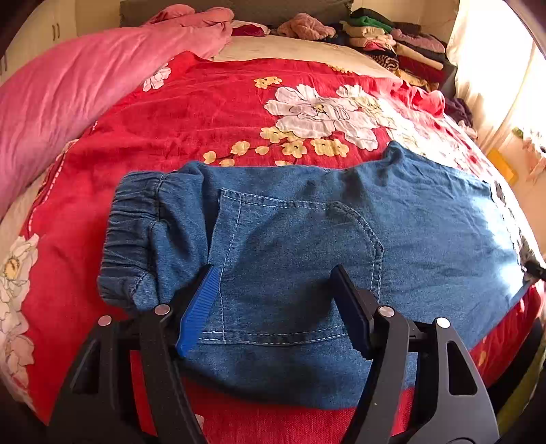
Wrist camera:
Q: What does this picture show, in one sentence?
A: It shows dark gripper fingers in front of a blue denim-like garment spread on a red floral bed cover.
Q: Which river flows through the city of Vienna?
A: The Danube
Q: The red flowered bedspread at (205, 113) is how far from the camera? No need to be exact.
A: about 0.23 m
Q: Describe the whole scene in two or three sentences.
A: A blue denim-like garment lies partly folded on a bed covered with a red, floral-patterned spread, with dark gripper fingers in the foreground. Pink fabric lies along the left side, and a stack of folded clothes or cloths sits at the back. Pale curtain-like fabric hangs at the upper right.
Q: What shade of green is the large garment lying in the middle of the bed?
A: The garment isn't green; it is blue.
